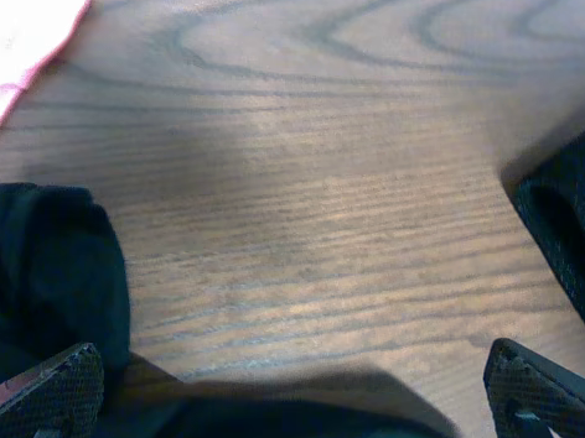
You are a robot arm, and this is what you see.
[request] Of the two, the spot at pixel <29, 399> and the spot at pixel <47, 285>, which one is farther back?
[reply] the spot at pixel <47, 285>
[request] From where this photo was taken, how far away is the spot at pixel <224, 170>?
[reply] about 255 mm
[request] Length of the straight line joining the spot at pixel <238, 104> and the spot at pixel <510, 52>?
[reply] about 251 mm
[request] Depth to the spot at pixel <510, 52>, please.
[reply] about 354 mm
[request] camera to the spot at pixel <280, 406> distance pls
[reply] about 213 mm
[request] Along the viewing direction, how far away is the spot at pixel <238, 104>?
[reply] about 271 mm
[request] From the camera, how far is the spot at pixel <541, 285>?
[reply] about 292 mm
